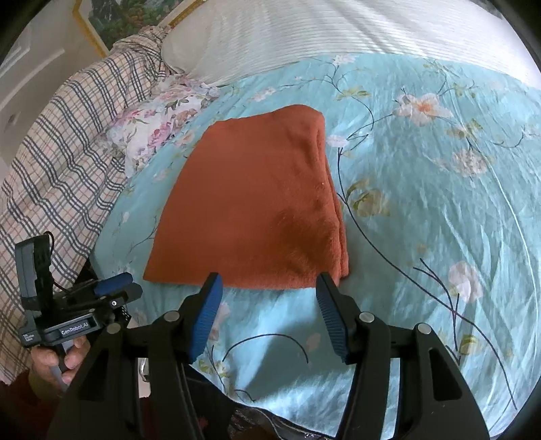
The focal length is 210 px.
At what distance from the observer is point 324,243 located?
0.143 metres

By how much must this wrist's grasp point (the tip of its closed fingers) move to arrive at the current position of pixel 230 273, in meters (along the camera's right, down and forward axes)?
(-0.032, 0.005, 0.042)

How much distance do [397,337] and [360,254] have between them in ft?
0.342

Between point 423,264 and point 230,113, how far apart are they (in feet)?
1.684

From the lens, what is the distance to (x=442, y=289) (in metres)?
0.097

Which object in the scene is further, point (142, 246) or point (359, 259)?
point (142, 246)

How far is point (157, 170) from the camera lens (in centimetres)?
48.8

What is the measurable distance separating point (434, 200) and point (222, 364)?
24.8 cm

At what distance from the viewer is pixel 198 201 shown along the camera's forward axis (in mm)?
246

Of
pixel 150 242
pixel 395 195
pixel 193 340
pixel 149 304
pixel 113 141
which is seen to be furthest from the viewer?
pixel 113 141

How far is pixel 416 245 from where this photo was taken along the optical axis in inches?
5.18

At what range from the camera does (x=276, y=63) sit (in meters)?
0.493

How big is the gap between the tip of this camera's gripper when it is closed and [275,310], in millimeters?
52

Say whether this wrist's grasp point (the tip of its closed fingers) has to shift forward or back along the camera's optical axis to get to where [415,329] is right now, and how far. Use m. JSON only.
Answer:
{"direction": "back", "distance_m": 0.067}

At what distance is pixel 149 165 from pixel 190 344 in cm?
62.6

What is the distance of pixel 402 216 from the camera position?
156 mm

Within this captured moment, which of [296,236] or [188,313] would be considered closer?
[188,313]

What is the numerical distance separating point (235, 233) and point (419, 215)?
16.7 centimetres

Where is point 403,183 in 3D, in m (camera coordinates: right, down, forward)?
(0.137, -0.040, 0.175)

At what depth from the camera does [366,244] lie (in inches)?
6.50

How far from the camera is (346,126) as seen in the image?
28.3cm

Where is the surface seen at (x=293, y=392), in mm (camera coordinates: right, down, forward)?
(19, 123, 116)

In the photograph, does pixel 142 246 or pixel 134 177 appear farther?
pixel 134 177

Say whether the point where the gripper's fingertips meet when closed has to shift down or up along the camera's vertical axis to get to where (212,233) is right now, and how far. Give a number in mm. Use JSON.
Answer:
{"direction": "up", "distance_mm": 27}

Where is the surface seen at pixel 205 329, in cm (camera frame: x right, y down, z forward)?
(-2.8, 4.8, 8.4)

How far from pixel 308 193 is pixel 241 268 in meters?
0.087

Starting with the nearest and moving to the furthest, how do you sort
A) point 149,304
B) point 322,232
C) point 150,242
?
point 322,232, point 149,304, point 150,242
